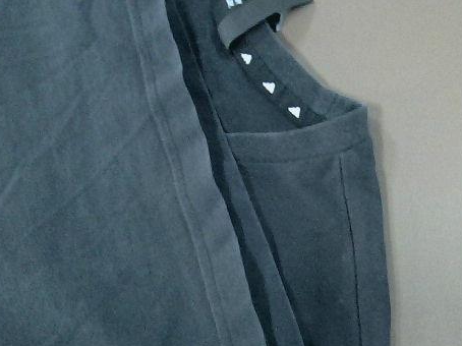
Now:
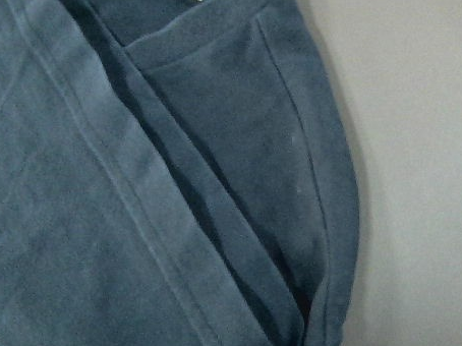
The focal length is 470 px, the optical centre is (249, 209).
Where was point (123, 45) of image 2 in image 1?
[226, 131]
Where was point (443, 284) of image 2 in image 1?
out of view
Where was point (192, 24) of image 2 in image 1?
[288, 142]
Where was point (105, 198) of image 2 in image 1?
[185, 257]
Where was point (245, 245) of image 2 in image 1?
[285, 329]
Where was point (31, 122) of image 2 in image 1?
[138, 174]
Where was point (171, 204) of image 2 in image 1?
[236, 279]
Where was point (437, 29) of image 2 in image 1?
out of view
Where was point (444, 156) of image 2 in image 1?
[452, 307]
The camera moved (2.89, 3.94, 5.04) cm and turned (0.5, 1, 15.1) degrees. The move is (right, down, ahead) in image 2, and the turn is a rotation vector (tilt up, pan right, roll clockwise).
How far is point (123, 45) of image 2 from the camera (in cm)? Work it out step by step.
In image 1: (226, 131)
Lens distortion: small
Without the rotation = (226, 131) rotated by (-0.5, -1, -15.1) degrees = (199, 145)
Parallax in y = 145 - 45 = 100 px
Pixels from centre = 145 - 209 = -64 px
Depth = (focal length * move down - pixels from centre * move ahead) / parallax = (470 * 3.94 - (-64) * 5.04) / 100 = (1851.8 - (-322.56)) / 100 = 2174.36 / 100 = 21.7 cm
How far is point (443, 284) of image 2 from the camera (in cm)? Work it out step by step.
In image 1: out of view, so can't triangulate
Estimated depth: about 15.1 cm
